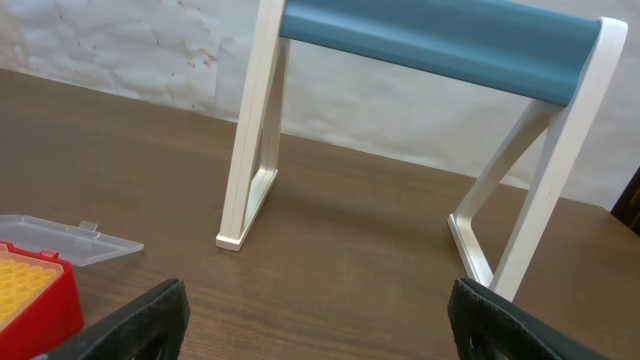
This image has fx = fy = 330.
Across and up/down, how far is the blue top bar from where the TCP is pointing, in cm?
Right 15.5 cm, up 4.5 cm.
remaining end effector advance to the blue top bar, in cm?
~22.0 cm.
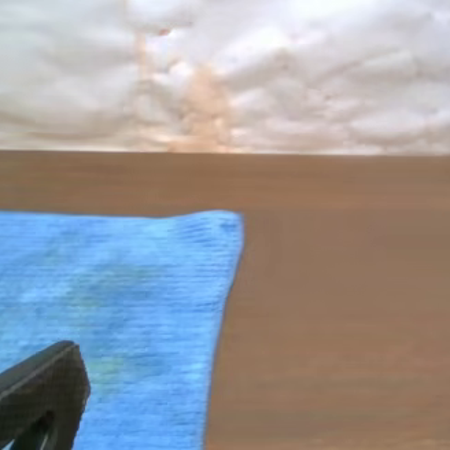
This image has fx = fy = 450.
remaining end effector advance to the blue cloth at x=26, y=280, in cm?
~22.4 cm.
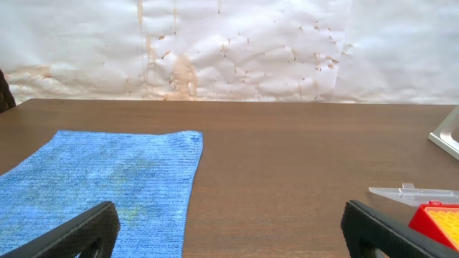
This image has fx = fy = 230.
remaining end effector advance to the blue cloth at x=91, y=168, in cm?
~22.6 cm.
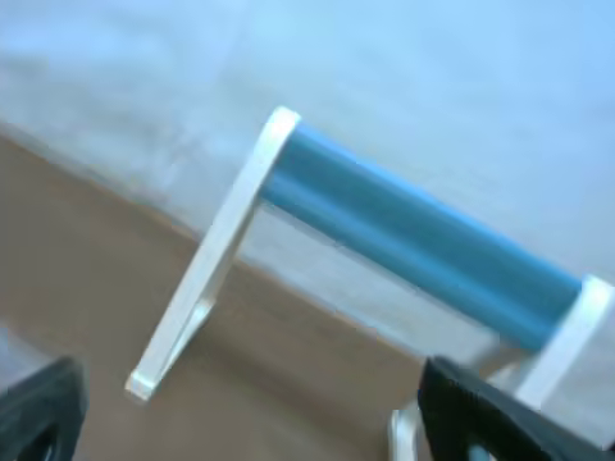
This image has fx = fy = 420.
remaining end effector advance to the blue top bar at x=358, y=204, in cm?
~24.0 cm.
